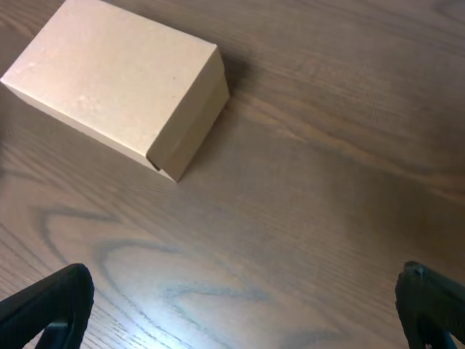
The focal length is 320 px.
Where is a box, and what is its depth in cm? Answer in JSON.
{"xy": [118, 74], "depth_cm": 31.5}
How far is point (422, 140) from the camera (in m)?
0.36
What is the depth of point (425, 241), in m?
0.33
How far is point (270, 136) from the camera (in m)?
0.39
